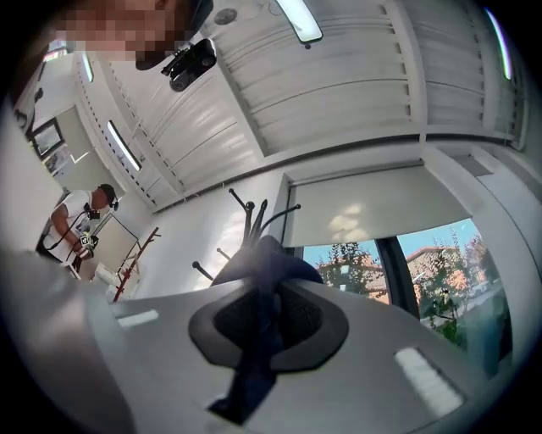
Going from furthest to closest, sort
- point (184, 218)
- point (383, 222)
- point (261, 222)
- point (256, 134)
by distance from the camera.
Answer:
point (184, 218) → point (256, 134) → point (383, 222) → point (261, 222)

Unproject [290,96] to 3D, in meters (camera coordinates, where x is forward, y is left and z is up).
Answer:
(1.002, -0.168, 1.184)

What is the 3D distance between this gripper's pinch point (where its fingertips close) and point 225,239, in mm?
884

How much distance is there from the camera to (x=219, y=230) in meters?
1.018

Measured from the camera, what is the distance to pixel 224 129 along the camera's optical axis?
134.0 centimetres

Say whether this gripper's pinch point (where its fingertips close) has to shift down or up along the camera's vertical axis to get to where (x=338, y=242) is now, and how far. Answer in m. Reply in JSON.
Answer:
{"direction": "down", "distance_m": 0.119}

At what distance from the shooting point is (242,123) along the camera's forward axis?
1.138 m

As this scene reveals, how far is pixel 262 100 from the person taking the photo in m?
1.070

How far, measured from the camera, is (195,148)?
157.4 cm

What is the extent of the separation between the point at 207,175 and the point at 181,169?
1.818 ft

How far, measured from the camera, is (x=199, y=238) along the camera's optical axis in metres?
1.058

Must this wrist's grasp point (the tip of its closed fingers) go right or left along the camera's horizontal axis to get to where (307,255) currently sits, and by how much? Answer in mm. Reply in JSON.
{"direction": "right", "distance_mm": 259}

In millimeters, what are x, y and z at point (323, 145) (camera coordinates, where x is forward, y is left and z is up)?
(1152, -503, 700)

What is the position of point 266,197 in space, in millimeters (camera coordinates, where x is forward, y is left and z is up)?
(1097, 59, 145)

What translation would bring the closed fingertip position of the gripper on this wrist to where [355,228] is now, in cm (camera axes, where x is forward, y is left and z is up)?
(65.0, -54.7, -3.8)

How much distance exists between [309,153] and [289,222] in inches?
32.54

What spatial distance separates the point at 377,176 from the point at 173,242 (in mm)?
2242

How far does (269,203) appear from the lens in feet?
3.328

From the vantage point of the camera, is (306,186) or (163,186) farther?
(163,186)

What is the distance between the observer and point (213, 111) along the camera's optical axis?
1191 millimetres

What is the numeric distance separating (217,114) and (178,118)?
646 mm

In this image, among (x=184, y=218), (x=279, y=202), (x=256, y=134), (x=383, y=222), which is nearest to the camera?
(x=383, y=222)

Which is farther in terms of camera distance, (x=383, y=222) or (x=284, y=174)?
(x=284, y=174)

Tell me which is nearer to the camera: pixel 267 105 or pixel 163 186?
pixel 267 105

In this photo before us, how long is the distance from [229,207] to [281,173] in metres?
0.649

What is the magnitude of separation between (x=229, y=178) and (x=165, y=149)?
133.8 centimetres

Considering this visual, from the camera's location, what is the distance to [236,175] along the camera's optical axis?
1602 millimetres
